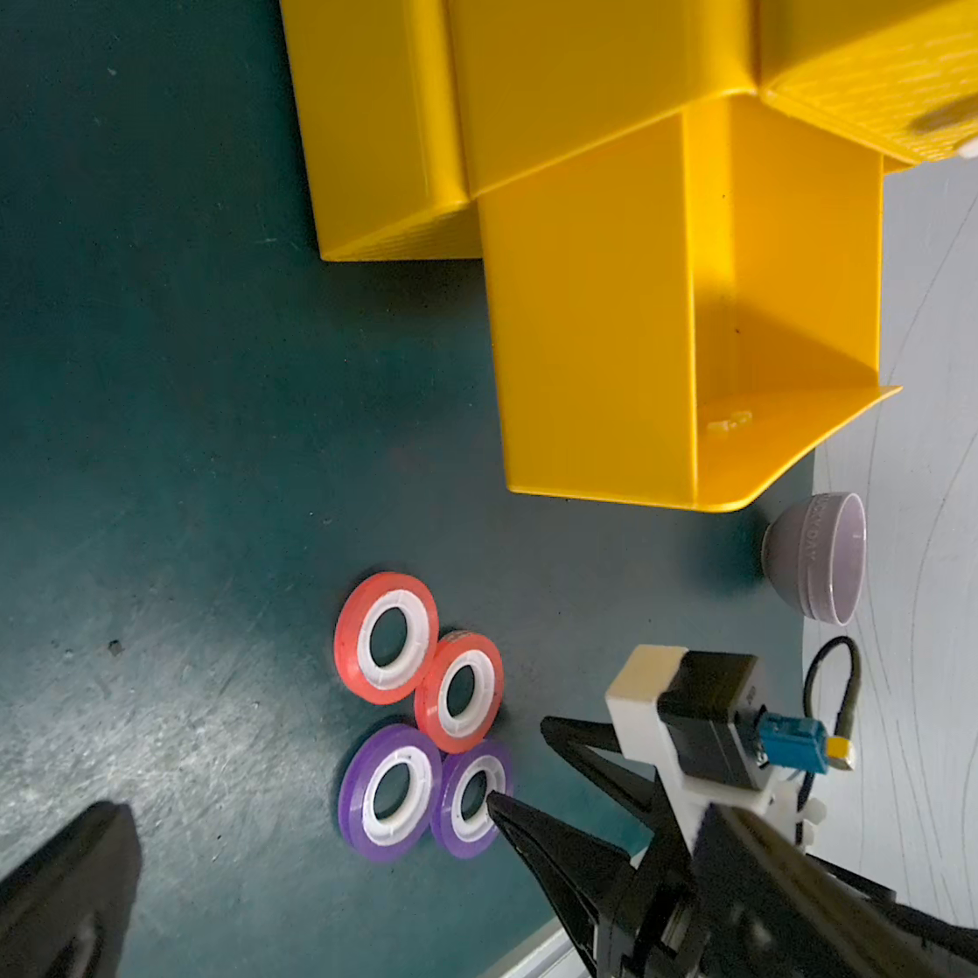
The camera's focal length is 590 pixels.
1. Do you know how far the fingertips are from the purple roll near (396,745) in cm?
16.2
2. Do you know how far the fingertips are from the red tape roll near (385,592) in cm?
14.7
